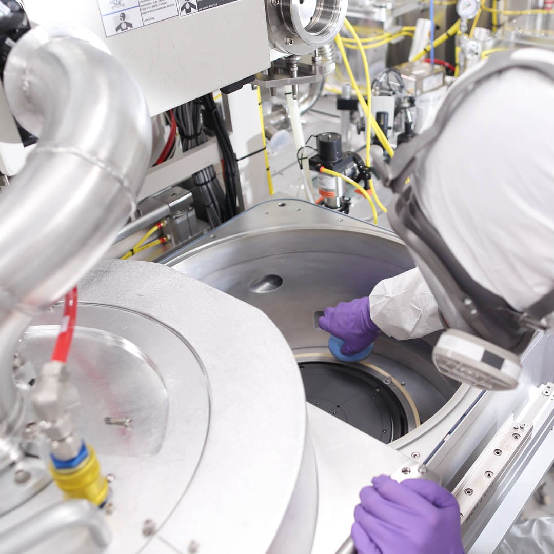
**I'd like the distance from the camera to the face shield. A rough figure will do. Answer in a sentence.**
Measured from the camera, the face shield is 0.71 meters away.

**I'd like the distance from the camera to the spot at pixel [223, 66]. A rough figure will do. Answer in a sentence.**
Measured from the camera, the spot at pixel [223, 66] is 0.88 meters away.

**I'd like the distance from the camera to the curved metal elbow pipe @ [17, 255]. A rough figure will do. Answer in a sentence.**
Measured from the camera, the curved metal elbow pipe @ [17, 255] is 0.54 meters away.

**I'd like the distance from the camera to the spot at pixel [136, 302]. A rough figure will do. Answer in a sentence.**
Measured from the camera, the spot at pixel [136, 302] is 0.79 meters away.

